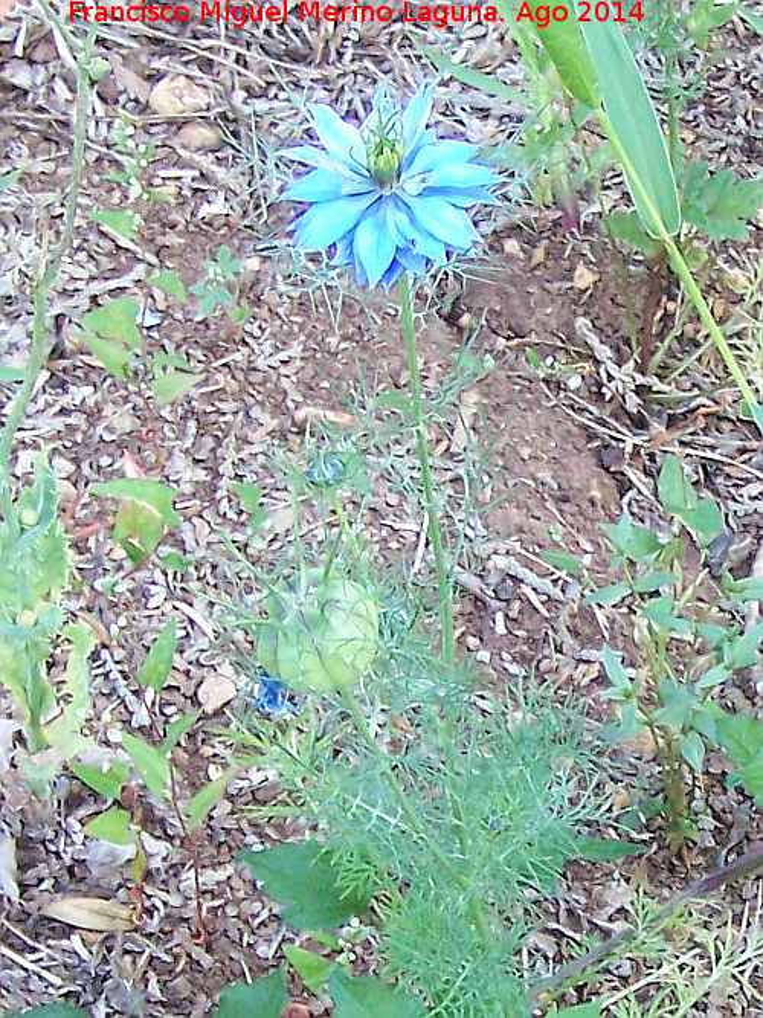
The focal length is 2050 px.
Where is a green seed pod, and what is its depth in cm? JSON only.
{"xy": [319, 632], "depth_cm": 37.2}
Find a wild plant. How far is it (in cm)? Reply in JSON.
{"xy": [151, 779], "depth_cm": 44.8}
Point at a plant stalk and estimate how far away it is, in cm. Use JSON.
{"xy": [426, 473], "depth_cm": 37.8}
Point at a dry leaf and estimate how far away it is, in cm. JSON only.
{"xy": [90, 913], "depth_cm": 47.7}
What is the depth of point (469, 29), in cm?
63.4
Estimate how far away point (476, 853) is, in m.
0.428
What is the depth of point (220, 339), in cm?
57.0
